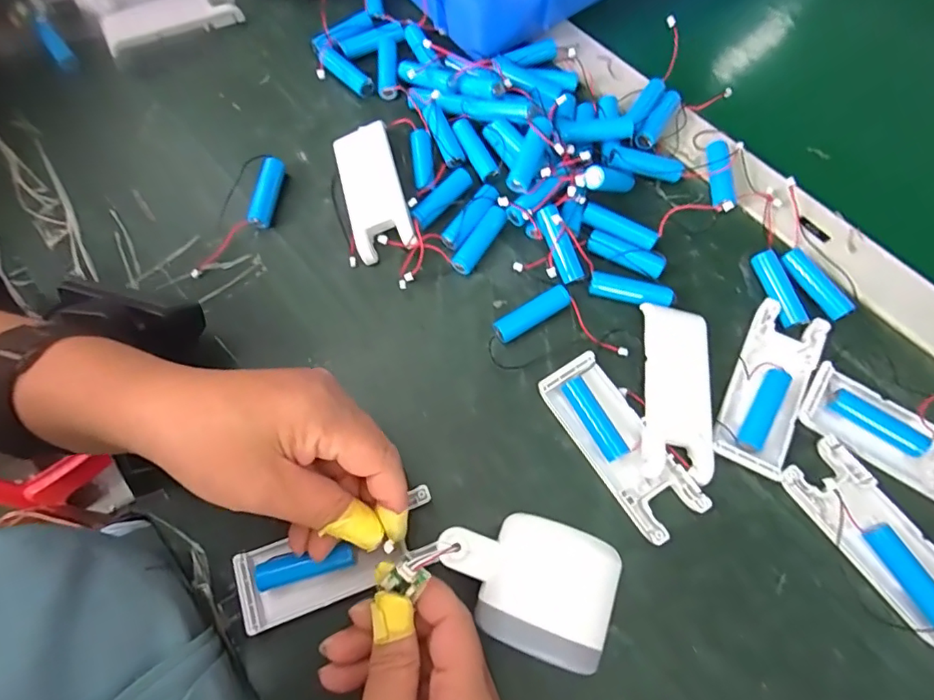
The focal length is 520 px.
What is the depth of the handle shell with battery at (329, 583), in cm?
27.2
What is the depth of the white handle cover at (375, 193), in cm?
35.6
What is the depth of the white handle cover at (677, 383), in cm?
30.2
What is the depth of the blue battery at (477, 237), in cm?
34.3
